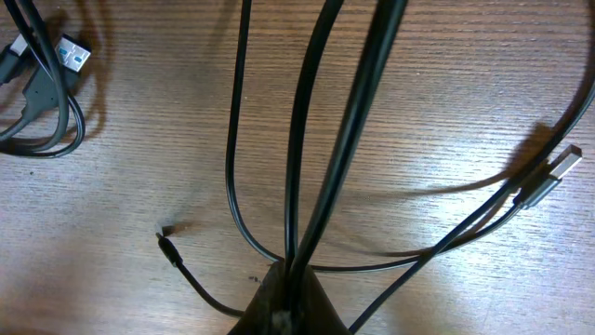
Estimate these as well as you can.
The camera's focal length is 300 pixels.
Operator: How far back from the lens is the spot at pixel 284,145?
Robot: 15.5 cm
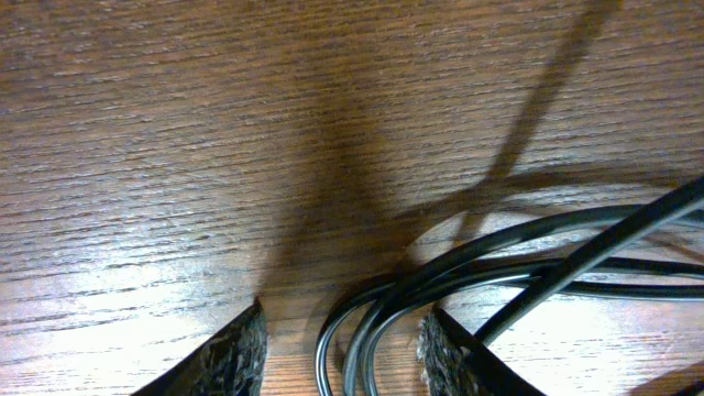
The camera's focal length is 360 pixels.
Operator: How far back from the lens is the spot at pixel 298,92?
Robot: 7.1 cm
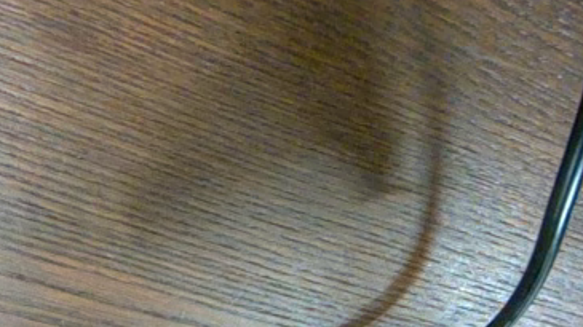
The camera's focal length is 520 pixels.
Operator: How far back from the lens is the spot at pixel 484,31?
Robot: 10.1 cm
